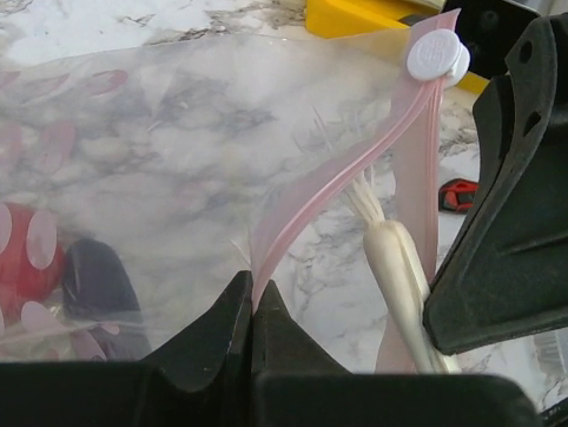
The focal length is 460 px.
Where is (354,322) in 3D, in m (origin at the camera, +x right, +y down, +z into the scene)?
(0.067, 0.105, 0.442)

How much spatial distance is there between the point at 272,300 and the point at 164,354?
0.134ft

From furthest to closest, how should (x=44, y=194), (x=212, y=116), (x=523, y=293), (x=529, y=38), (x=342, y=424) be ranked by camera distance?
(x=212, y=116), (x=44, y=194), (x=529, y=38), (x=523, y=293), (x=342, y=424)

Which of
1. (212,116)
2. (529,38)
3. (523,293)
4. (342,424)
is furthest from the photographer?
(212,116)

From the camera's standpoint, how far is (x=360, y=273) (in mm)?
457

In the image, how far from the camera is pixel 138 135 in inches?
15.60

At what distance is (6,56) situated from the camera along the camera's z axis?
36.6cm

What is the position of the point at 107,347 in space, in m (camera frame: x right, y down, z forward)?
(-0.136, 0.103, 0.349)

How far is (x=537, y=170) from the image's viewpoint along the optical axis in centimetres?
15.2

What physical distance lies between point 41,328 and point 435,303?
11.44 inches

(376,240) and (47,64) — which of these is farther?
(47,64)

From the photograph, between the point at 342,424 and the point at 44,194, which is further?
the point at 44,194

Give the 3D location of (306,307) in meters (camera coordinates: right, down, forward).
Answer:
(0.021, 0.087, 0.425)

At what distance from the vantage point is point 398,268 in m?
0.140

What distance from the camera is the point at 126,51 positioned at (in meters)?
0.409

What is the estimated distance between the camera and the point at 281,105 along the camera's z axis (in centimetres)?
46.0

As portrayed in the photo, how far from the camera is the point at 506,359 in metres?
0.511

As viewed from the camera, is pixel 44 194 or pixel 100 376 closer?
pixel 100 376

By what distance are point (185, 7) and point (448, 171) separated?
333 mm

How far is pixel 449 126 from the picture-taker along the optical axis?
21.83 inches

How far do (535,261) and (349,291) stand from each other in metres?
0.314

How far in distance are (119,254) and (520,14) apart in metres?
0.309

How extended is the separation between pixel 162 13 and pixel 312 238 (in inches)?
9.98
